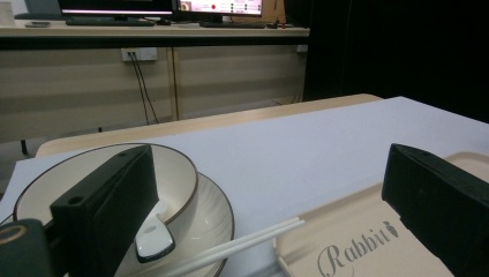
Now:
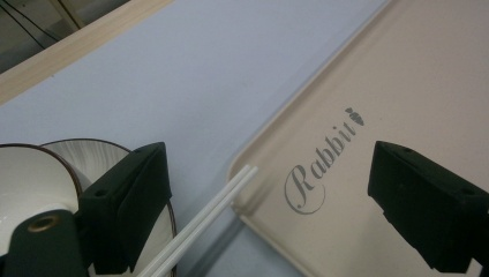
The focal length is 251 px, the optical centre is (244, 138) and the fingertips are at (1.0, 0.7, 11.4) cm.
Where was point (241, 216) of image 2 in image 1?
[280, 258]
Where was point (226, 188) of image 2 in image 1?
[275, 226]
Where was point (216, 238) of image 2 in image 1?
[252, 272]
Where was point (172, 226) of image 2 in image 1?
[232, 230]
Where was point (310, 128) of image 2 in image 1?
[350, 224]
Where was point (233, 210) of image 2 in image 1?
[274, 253]
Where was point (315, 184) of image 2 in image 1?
[346, 264]
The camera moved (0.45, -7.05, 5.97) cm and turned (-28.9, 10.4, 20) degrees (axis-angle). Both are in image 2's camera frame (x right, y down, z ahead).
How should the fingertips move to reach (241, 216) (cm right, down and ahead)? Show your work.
Same point in image 1: (280, 258)
Lens distortion: small
With the camera's turn undone = (280, 258) rotated by (28.9, -10.4, -20) degrees = (247, 115)
Parallax in y = 115 - 216 = -101 px
Pixels from centre = 115 - 138 = -23 px
Depth = (focal length × move down - pixels from centre × move ahead) / parallax = (251 × (-7.05) - (-23) × 5.97) / (-101) = (-1769.55 - (-137.31)) / (-101) = -1632.24 / (-101) = 16.2 cm
Right of the camera = (x - centre x) × depth / focal length = (241 - 244) × 16.2 / 251 = -0.2 cm
Down from the camera = (y - centre y) × depth / focal length = (216 - 138) × 16.2 / 251 = 5.0 cm
Offset = (right, down, depth) - fingertips = (-0.2, 5.0, 16.2) - (1.0, 0.7, 11.4) = (-1.2, 4.3, 4.8) cm
If I closed now, would that point be between the fingertips? no
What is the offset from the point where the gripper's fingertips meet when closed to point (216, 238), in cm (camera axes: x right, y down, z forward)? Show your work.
Same point in image 1: (252, 272)
Lens distortion: small
With the camera's turn undone = (252, 272) rotated by (28.9, -10.4, -20) degrees = (227, 135)
Parallax in y = 135 - 238 = -103 px
Pixels from centre = 135 - 138 = -3 px
Depth = (focal length × move down - pixels from centre × move ahead) / parallax = (251 × (-7.05) - (-3) × 5.97) / (-103) = (-1769.55 - (-17.91)) / (-103) = -1751.64 / (-103) = 17.0 cm
Right of the camera = (x - centre x) × depth / focal length = (216 - 244) × 17.0 / 251 = -1.9 cm
Down from the camera = (y - centre y) × depth / focal length = (238 - 138) × 17.0 / 251 = 6.8 cm
Offset = (right, down, depth) - fingertips = (-1.9, 6.8, 17.0) - (1.0, 0.7, 11.4) = (-2.9, 6.1, 5.6) cm
If I closed now, would that point be between the fingertips? no
